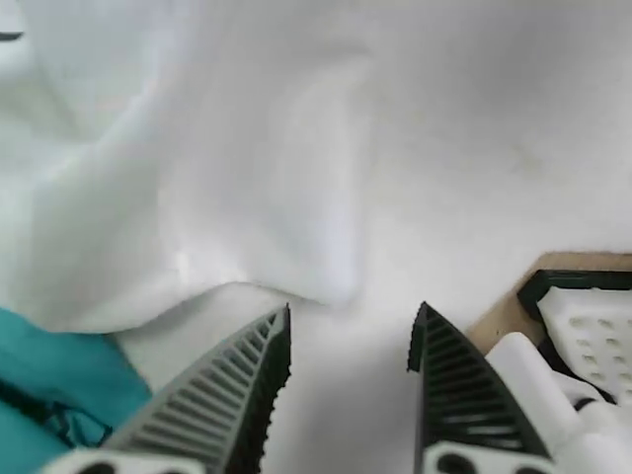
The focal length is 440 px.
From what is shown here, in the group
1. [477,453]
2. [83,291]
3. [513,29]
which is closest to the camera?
[477,453]

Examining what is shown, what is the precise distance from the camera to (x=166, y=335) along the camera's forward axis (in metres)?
0.188

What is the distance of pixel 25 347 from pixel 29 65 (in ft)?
0.343

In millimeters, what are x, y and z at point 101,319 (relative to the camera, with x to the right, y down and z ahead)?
(-79, 30, 165)

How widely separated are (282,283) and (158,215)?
5.4 centimetres

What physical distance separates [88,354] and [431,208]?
14.5 cm

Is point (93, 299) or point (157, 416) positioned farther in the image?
point (93, 299)

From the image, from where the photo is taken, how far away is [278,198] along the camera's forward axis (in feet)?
0.542

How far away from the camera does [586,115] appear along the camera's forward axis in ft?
0.491

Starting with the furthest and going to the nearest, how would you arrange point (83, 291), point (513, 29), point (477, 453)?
point (83, 291)
point (513, 29)
point (477, 453)

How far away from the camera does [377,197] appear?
0.536ft

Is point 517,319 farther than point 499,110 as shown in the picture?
Yes

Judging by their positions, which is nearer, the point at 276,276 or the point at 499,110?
the point at 499,110

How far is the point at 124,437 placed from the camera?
0.080m

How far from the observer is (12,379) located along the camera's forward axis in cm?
17.3

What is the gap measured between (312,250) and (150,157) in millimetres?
68

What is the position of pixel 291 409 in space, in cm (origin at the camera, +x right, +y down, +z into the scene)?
(-1.1, 7.7, 20.0)

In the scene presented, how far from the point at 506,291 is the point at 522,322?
0.018 meters

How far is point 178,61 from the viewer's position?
149 millimetres

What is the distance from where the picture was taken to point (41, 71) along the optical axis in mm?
152

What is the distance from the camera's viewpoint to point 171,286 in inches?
6.97

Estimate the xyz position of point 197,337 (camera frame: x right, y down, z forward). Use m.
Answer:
(-0.050, 0.042, 0.188)

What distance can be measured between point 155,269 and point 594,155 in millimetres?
165
